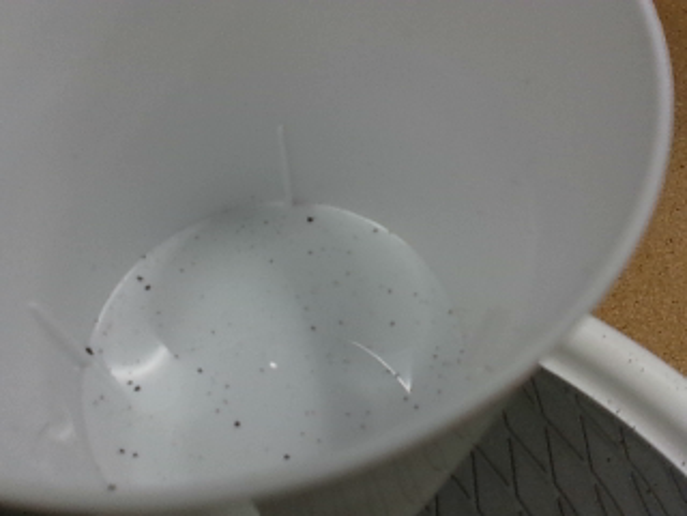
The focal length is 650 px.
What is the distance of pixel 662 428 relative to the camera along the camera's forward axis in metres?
0.16

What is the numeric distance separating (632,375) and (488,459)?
41mm

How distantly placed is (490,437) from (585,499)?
0.082 feet

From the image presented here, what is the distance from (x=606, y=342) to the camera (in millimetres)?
165

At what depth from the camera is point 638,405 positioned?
0.16 m

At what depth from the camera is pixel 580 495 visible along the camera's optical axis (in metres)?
0.15

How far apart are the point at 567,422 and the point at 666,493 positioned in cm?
2.6

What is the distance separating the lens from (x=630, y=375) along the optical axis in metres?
0.16

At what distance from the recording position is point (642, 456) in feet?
0.53

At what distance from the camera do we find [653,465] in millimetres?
159

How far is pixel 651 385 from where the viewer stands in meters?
0.16

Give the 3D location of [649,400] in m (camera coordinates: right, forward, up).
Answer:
(0.072, 0.161, -0.035)

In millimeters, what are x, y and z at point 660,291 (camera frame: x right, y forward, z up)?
(190, 411, -21)

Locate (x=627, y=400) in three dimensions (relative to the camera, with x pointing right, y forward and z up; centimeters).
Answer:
(6.8, 16.4, -3.5)

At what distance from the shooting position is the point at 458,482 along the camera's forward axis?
15.5 centimetres
